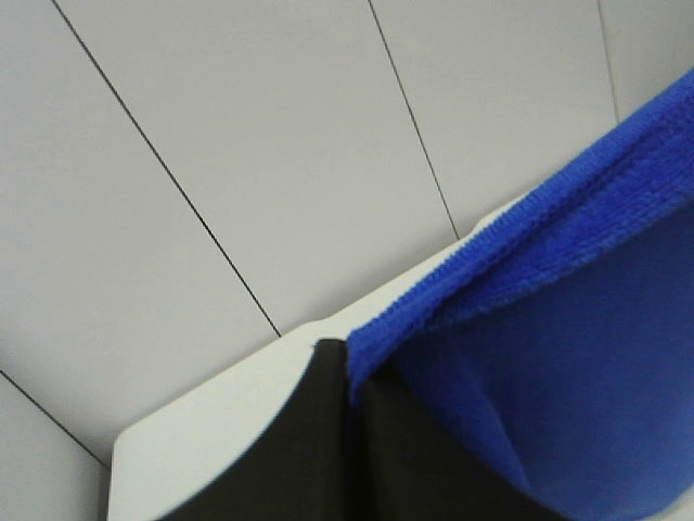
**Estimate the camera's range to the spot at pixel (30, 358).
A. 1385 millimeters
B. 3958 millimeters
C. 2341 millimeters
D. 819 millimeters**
D. 819 millimeters

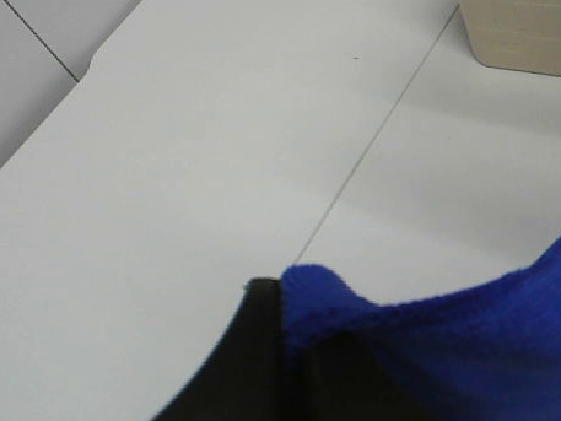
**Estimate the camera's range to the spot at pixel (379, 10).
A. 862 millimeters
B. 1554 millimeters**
A. 862 millimeters

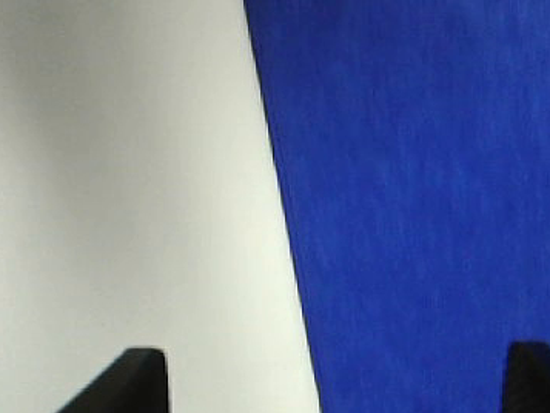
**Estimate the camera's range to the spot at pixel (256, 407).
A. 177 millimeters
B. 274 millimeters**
B. 274 millimeters

